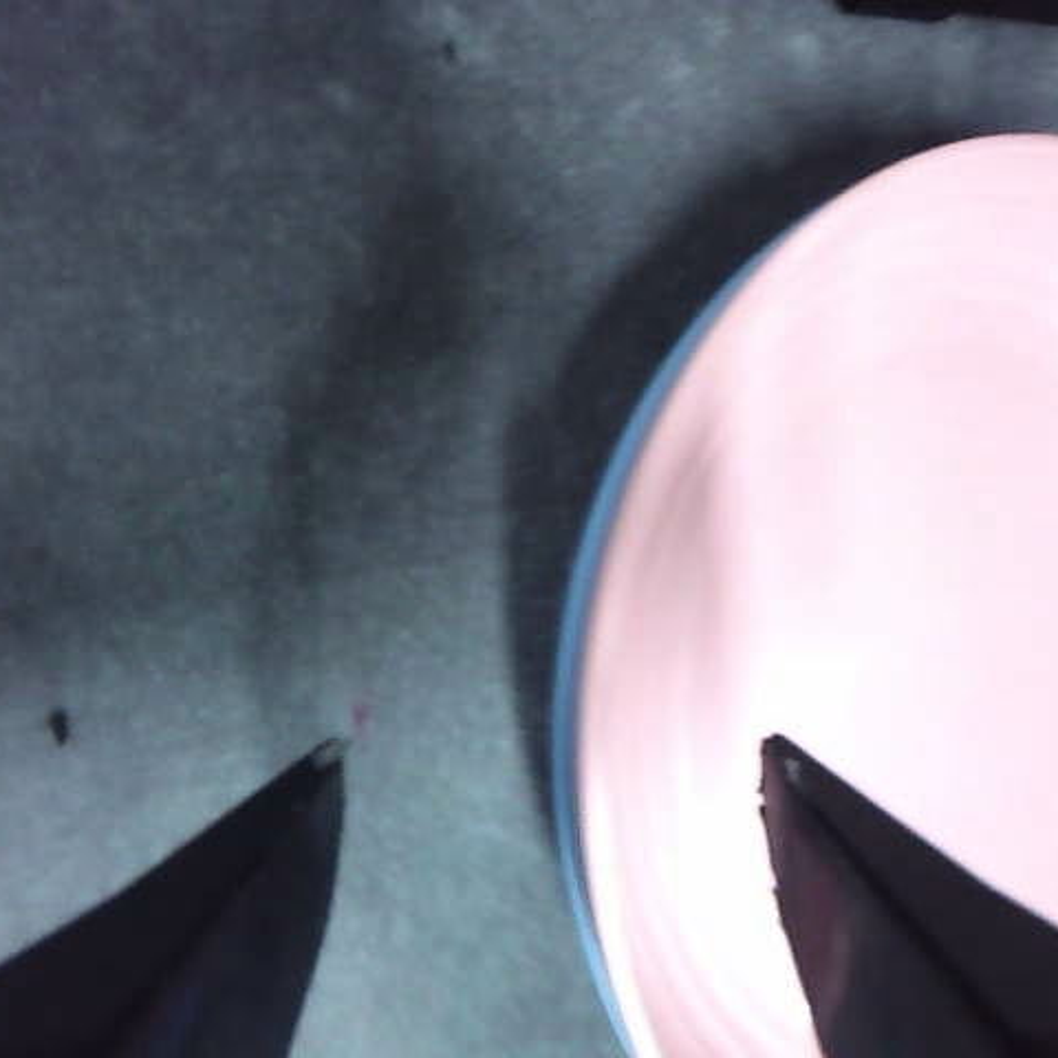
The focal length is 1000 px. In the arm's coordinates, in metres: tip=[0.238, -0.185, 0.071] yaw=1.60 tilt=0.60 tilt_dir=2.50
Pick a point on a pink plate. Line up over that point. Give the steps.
Pink plate: pixel (933, 552)
Spot straight below the gripper: (448, 735)
Offset right in the image ≈ 0.097 m
Offset up in the image ≈ 0.032 m
Image right, in the arm's axes = (cos(yaw), sin(yaw)) = (cos(1.60), sin(1.60)) = (-0.029, 1.000)
Image up, in the arm's axes = (-sin(yaw), cos(yaw)) = (-1.000, -0.029)
Move = offset right × image right + offset up × image up = 0.097 × (-0.029, 1.000) + 0.032 × (-1.000, -0.029) = (-0.035, 0.096) m
New position = tip + move = (0.238, -0.185) + (-0.035, 0.096) = (0.203, -0.089) m
Distance to move = √((-0.035)² + 0.096²) = 0.102 m
Lined up already (within 0.02 m)? 0.102 ≥ 0.02, so no
